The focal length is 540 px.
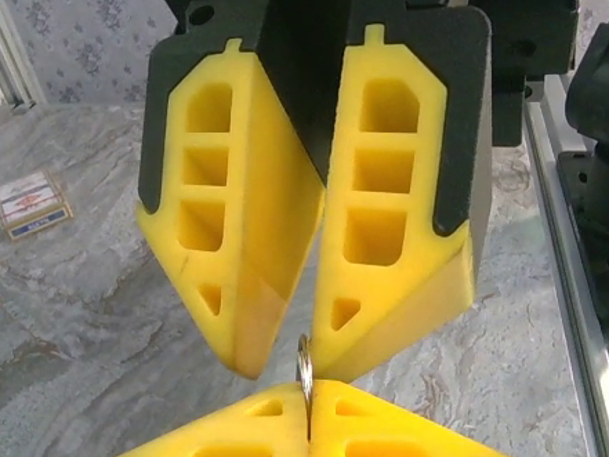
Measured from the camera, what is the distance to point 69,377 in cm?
36.0

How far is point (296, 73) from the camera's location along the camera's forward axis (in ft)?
0.419

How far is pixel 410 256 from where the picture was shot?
0.092 m

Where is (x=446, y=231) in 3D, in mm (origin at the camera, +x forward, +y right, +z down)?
(90, 24, 0)

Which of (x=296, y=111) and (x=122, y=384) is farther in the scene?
(x=122, y=384)

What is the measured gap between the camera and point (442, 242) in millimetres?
90

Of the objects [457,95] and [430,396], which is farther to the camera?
[430,396]

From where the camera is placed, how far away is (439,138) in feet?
0.302

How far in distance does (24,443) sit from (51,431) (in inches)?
0.64

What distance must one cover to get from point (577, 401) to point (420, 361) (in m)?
0.089

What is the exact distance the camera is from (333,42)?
0.416 feet

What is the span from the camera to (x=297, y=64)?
12.8 centimetres

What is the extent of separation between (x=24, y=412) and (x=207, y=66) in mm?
317

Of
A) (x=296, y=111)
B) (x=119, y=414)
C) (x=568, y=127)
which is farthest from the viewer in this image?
(x=568, y=127)

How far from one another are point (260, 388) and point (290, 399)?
26.4 centimetres

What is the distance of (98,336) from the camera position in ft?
1.267

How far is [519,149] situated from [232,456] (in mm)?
502

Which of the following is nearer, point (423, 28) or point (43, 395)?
point (423, 28)

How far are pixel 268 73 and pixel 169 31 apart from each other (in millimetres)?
687

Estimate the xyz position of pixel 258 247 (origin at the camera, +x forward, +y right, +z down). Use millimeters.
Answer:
(111, -9, 4)

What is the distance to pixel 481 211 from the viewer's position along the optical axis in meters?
0.107

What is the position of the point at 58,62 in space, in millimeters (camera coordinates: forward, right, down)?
(804, -372, -251)

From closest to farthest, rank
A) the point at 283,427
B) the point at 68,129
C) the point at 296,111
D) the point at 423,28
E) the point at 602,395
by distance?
the point at 283,427
the point at 423,28
the point at 296,111
the point at 602,395
the point at 68,129
